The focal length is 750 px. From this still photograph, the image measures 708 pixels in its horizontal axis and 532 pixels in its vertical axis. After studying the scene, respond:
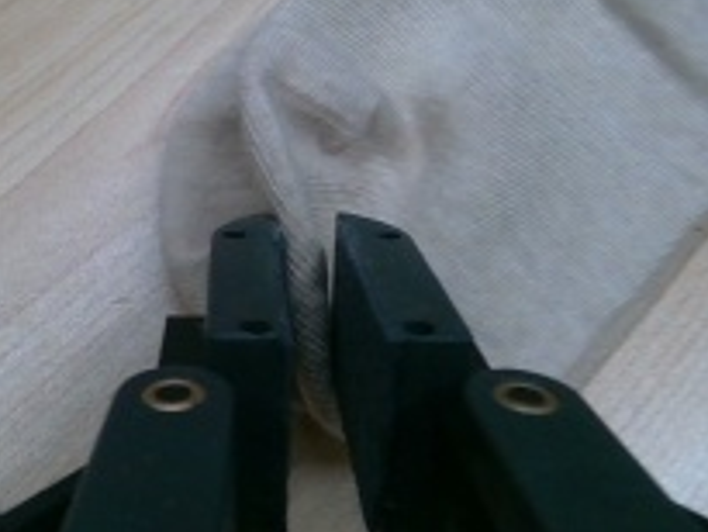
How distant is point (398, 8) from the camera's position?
14.7 centimetres

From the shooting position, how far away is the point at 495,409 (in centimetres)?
7.1

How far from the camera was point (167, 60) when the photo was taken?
0.15 m

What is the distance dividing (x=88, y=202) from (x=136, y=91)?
2.6 centimetres

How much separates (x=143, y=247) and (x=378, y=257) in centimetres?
5.5

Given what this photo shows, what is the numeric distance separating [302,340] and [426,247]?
0.03 m

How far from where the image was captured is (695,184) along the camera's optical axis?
5.64 inches

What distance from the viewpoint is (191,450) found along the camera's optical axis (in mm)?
62

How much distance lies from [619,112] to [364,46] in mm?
49

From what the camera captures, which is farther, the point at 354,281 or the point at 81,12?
the point at 81,12

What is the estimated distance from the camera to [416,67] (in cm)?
14.0

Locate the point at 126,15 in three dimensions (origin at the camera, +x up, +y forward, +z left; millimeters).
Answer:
(53, 151, 48)

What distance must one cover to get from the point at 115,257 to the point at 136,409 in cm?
6.8

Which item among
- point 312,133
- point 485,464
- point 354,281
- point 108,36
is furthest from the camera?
point 108,36

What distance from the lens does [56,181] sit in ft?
0.43

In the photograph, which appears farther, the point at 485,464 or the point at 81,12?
the point at 81,12

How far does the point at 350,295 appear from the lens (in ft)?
0.30

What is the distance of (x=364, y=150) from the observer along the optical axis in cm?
12.8

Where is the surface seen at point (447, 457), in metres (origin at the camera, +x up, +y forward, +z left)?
(-0.019, 0.078, -0.009)

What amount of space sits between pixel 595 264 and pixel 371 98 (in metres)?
0.05

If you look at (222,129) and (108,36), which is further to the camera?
(108,36)

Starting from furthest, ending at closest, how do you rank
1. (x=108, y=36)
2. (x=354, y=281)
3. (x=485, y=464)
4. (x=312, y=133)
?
(x=108, y=36) → (x=312, y=133) → (x=354, y=281) → (x=485, y=464)

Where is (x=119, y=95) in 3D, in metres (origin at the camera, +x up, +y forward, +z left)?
(0.034, 0.142, 0.047)
